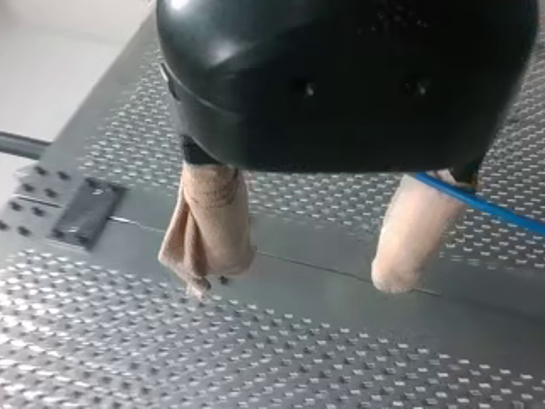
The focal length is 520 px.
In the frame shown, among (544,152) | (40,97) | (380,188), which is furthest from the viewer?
(40,97)

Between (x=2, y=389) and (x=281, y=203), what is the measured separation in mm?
351

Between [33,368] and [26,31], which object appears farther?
[26,31]

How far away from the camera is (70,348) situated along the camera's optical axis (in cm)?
51.9

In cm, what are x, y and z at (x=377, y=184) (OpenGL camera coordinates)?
(13.5, 2.5, -66.1)

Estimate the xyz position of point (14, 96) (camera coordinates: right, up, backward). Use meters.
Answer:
(-0.808, 0.338, -1.668)

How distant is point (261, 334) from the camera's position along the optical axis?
527 mm

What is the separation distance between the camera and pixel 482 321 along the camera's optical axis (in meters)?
0.54

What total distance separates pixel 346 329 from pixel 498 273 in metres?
0.19

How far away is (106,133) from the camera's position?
0.72 metres

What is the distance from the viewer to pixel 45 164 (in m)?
0.68

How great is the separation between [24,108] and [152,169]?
115.8 centimetres

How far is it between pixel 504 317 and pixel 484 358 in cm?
5.6

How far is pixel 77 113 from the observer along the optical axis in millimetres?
741

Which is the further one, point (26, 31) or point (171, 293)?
point (26, 31)

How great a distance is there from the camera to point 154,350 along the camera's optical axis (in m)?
0.52

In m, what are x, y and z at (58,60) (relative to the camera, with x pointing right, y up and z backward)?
(-0.722, 0.486, -1.798)

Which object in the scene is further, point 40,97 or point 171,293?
point 40,97

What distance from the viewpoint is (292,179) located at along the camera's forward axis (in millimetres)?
665

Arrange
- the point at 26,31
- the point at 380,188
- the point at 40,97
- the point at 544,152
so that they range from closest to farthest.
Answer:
the point at 380,188
the point at 544,152
the point at 40,97
the point at 26,31

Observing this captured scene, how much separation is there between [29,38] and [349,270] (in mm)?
1736

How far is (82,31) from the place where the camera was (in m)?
1.91

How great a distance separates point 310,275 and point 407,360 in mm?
136
